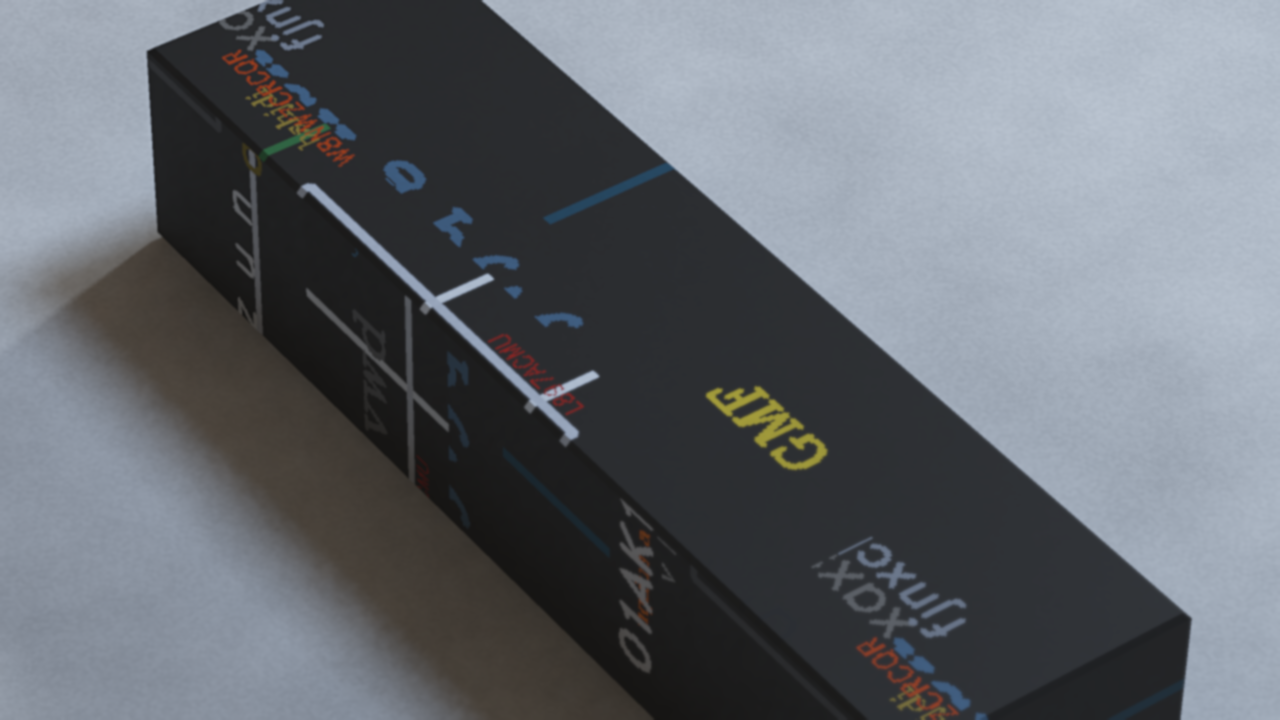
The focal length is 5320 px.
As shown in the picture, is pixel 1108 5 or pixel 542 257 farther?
pixel 1108 5

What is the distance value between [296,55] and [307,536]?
7.0cm

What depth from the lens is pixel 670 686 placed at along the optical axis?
0.682 meters

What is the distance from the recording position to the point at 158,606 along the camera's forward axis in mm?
706

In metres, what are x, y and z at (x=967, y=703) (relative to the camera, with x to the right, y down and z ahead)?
(0.040, 0.042, 0.645)

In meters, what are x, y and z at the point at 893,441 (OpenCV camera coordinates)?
(0.032, 0.010, 0.681)

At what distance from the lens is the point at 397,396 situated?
0.717 m

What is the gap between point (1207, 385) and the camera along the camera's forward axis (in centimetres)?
74.2

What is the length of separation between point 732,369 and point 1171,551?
0.227 ft

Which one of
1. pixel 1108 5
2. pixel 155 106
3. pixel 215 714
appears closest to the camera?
pixel 215 714

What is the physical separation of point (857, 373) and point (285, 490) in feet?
0.278

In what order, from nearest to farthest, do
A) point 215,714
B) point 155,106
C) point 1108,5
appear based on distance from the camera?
point 215,714
point 155,106
point 1108,5

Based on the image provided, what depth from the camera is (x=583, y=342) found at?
69.4 cm

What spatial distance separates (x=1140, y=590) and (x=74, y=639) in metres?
0.143

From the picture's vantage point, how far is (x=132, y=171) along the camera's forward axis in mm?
775

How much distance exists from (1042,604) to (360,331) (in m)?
0.112

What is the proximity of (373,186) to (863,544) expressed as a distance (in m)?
0.095

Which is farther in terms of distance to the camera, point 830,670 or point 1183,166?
point 1183,166

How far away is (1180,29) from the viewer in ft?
2.636

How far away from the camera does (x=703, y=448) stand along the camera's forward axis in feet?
2.228

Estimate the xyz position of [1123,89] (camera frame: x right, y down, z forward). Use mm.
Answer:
(72, -40, 792)

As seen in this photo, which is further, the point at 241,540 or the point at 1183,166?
the point at 1183,166

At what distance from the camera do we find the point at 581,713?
27.22 inches
